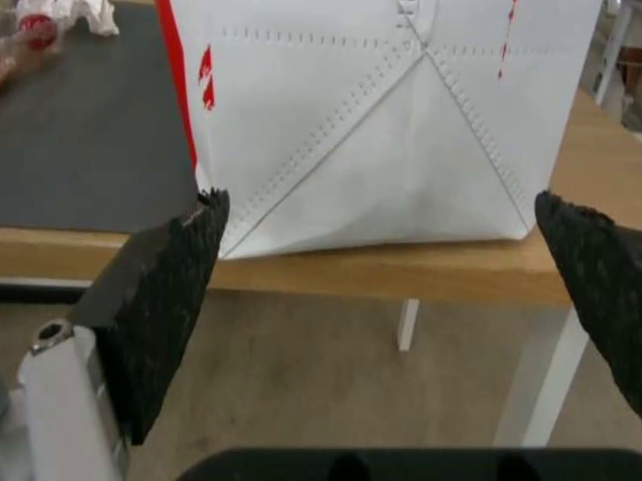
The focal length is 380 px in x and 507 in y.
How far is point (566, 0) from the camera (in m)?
0.188
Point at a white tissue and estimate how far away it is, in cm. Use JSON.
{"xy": [96, 11], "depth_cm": 44.4}
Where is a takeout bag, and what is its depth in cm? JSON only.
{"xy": [377, 76], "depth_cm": 18.6}
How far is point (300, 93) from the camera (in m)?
0.186
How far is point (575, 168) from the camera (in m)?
0.339
